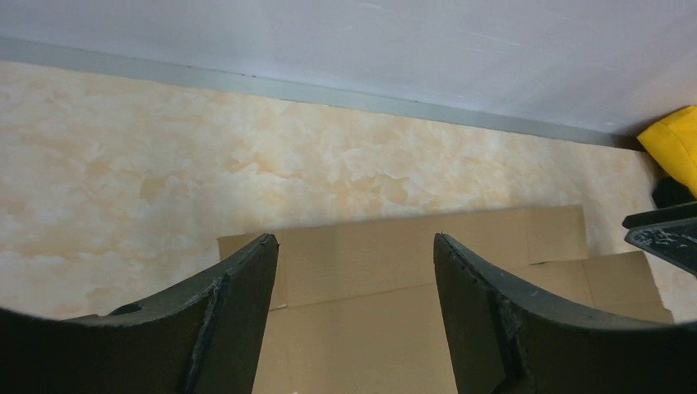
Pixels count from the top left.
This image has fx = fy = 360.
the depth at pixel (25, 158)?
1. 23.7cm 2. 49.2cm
1.

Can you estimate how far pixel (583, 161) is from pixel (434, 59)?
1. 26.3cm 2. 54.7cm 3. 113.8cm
1.

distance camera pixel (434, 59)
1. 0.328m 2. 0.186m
1.

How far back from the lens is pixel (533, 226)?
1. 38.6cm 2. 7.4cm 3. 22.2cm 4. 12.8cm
1.

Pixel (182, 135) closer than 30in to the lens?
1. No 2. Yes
2.

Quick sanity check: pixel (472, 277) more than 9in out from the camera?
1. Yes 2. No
2.

